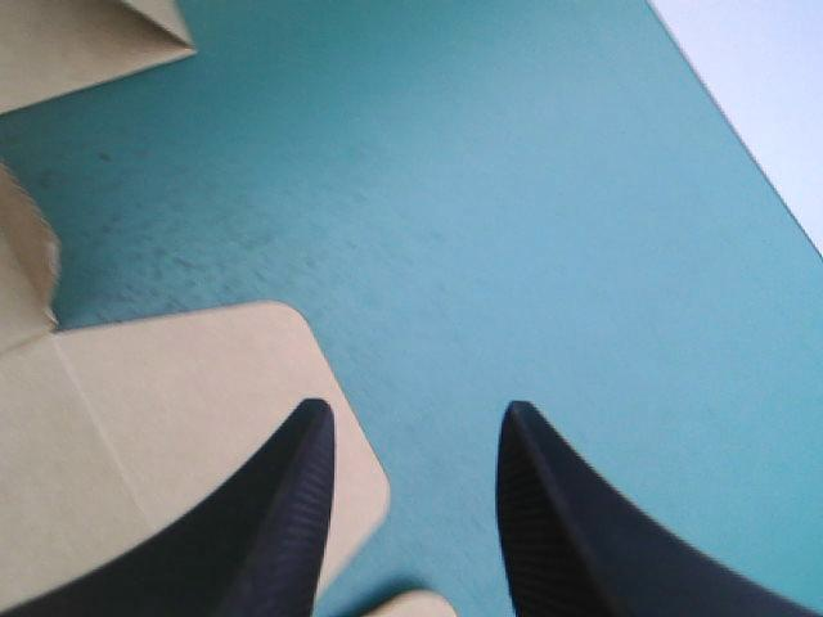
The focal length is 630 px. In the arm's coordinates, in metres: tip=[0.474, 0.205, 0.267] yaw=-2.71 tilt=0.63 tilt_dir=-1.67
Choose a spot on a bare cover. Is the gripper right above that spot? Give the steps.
Bare cover: pixel (219, 399)
Spot straight below the gripper: (270, 408)
Gap right in the image ≈ -0.023 m
Gap up in the image ≈ 0.004 m
Image right, in the arm's axes = (cos(yaw), sin(yaw)) = (cos(-2.71), sin(-2.71)) = (-0.908, -0.418)
Image up, in the arm's axes = (-sin(yaw), cos(yaw)) = (0.418, -0.908)
Move = gap right · image right + gap up · image up = -0.023 · (-0.908, -0.418) + 0.004 · (0.418, -0.908) = (0.023, 0.006) m
Goal = tip + move = (0.474, 0.205) + (0.023, 0.006) = (0.497, 0.211) m
Distance to move = √(0.023² + 0.006²) = 0.024 m
Lined up (within 0.02 m)? 0.024 ≥ 0.02, so no
